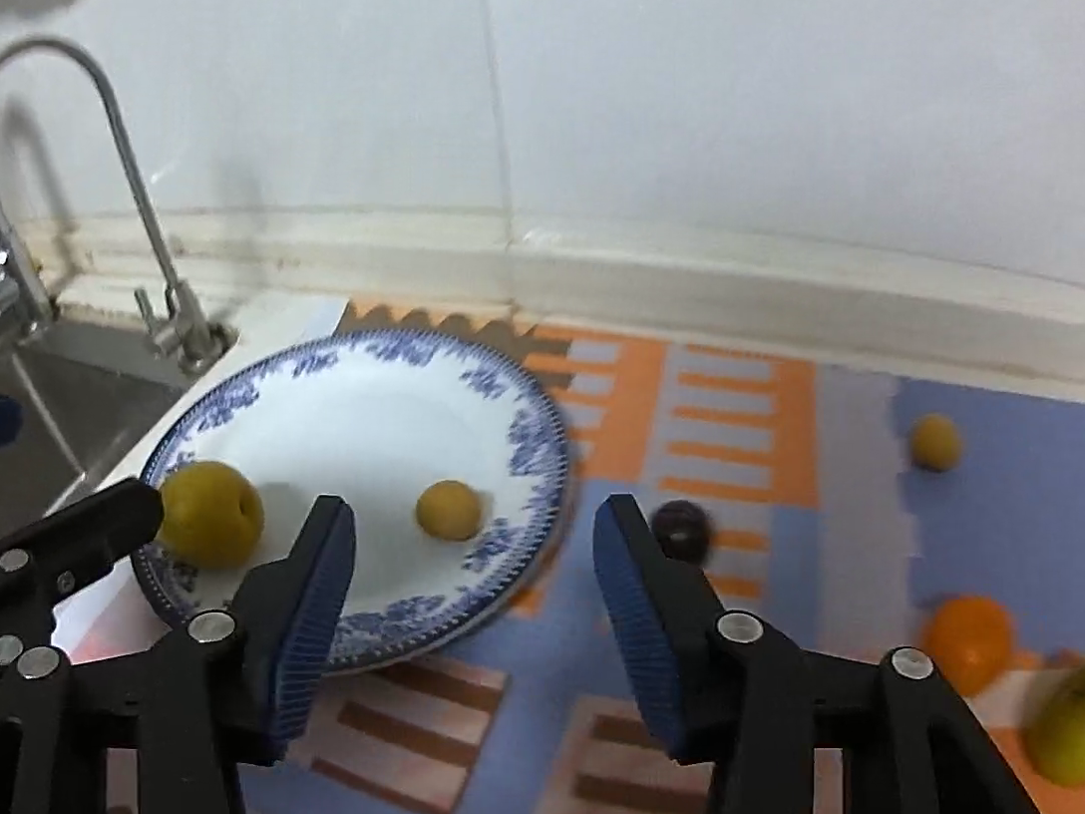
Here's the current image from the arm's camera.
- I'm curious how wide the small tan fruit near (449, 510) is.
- 0.028 m
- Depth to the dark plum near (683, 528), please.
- 0.221 m
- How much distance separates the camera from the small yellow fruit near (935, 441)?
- 0.234 m
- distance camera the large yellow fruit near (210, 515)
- 0.231 m
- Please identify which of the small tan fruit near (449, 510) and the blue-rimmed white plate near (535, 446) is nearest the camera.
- the small tan fruit
